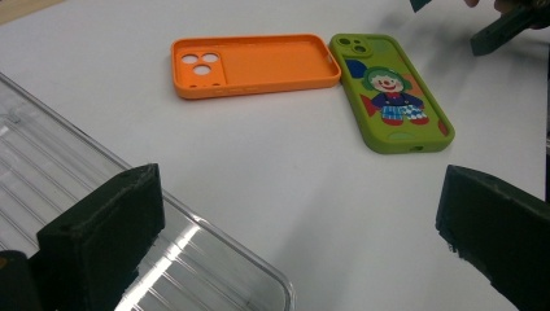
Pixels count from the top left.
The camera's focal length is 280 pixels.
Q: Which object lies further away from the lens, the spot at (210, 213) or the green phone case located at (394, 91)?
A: the green phone case located at (394, 91)
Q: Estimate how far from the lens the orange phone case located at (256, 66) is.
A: roughly 27.2 cm
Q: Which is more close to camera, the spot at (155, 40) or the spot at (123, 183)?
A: the spot at (123, 183)
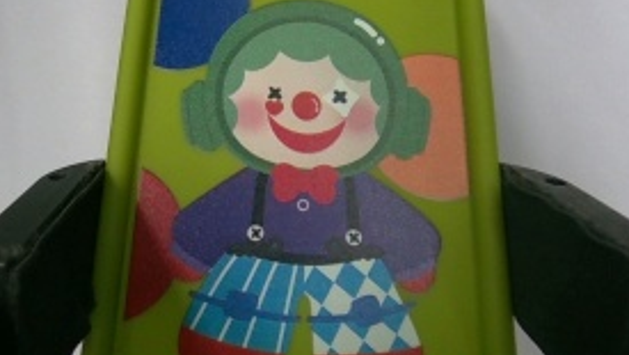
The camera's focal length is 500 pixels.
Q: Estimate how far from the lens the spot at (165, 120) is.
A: roughly 8.6 cm
